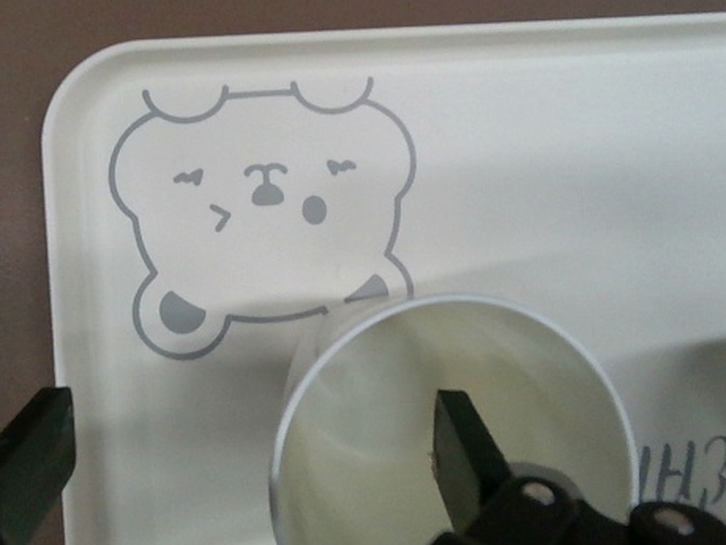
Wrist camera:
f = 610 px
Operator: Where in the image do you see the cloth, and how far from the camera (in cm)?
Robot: Not in the image.
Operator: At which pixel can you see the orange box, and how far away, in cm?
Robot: Not visible.
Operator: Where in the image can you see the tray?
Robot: x=540, y=122
